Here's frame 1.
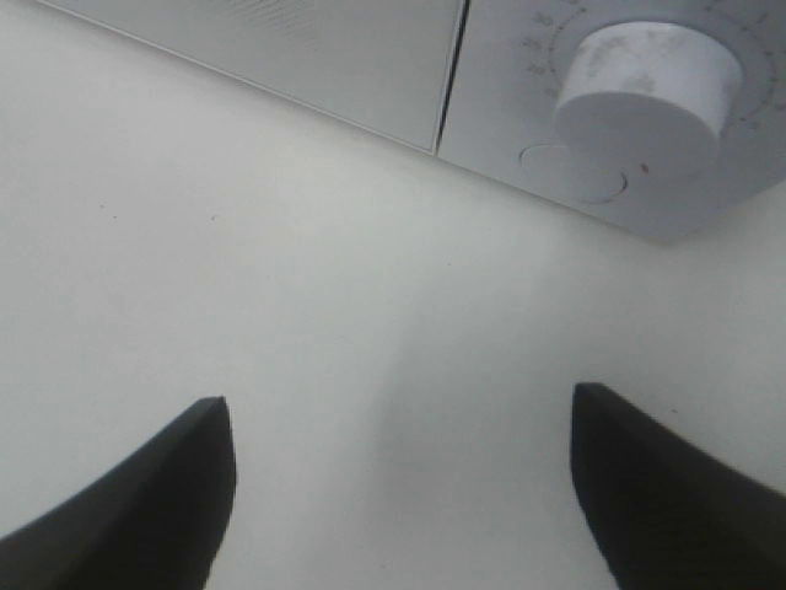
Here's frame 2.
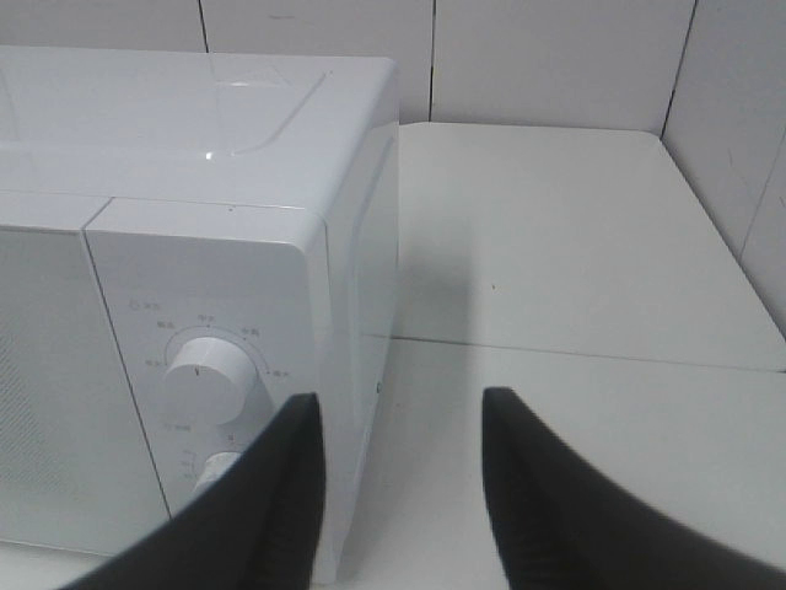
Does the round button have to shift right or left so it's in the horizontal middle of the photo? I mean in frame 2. right
